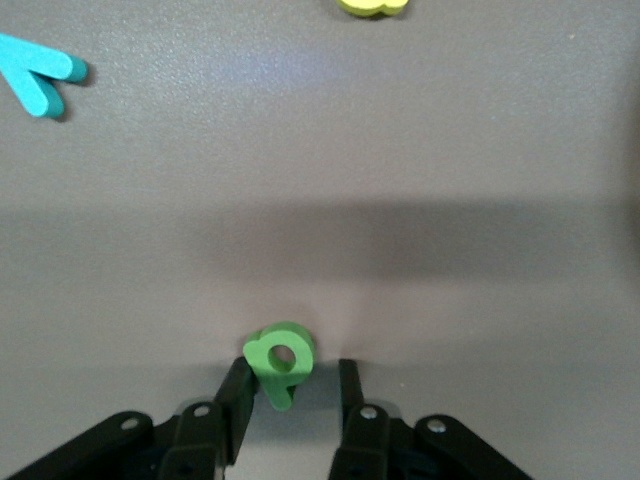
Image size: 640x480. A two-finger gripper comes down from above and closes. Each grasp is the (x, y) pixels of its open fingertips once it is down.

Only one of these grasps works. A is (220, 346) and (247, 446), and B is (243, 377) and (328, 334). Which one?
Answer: B

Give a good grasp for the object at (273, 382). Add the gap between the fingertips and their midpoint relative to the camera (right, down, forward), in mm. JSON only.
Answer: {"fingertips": [[234, 382], [343, 338]], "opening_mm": 47, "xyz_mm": [-14, 47, 151]}

